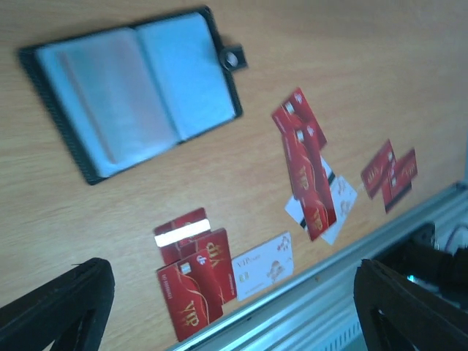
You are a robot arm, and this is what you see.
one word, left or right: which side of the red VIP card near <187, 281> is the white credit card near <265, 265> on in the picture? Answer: right
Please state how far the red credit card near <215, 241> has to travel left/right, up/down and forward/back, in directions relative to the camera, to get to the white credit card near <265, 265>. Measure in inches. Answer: right 2.2 inches, down 1.5 inches, forward 1.7 inches
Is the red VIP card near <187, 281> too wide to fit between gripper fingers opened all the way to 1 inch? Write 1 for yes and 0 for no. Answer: 1
